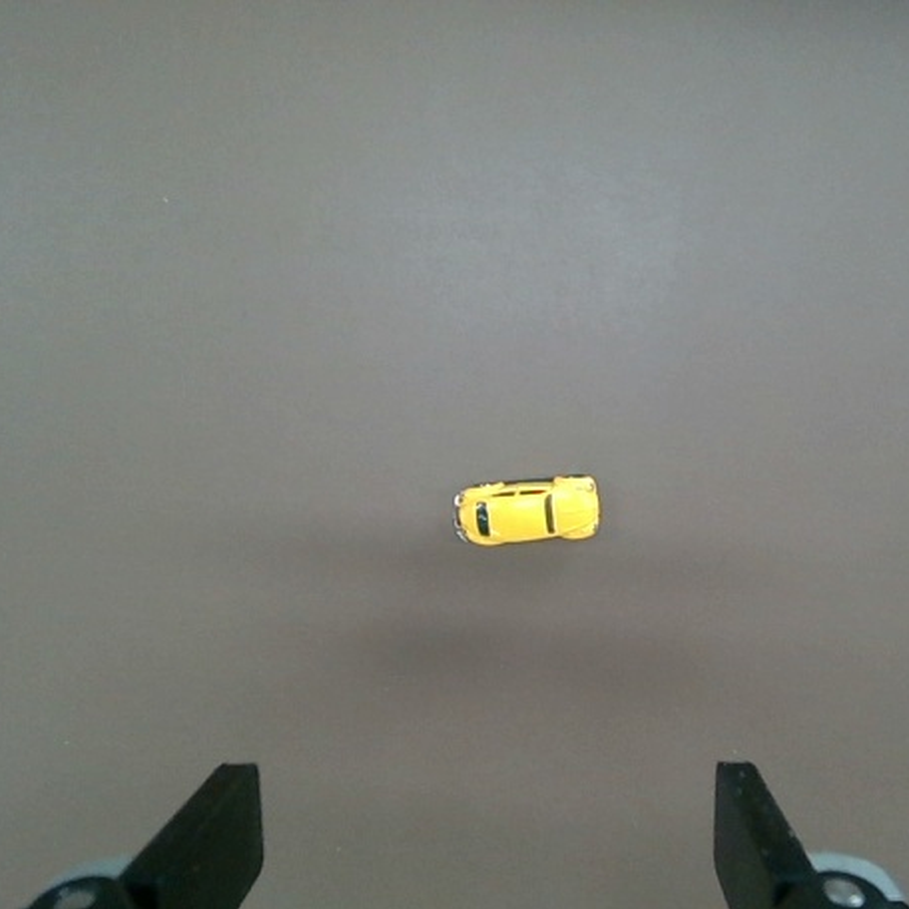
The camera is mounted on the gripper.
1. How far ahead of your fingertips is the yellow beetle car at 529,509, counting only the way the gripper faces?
0.407 metres
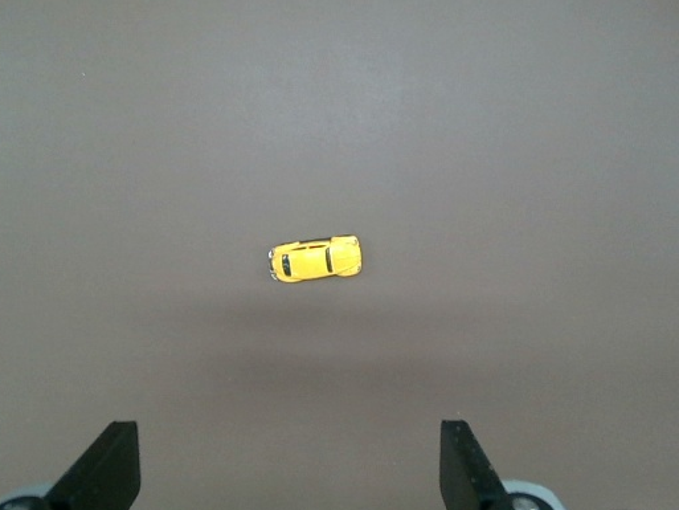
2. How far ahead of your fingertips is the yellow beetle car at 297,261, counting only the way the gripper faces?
0.430 metres
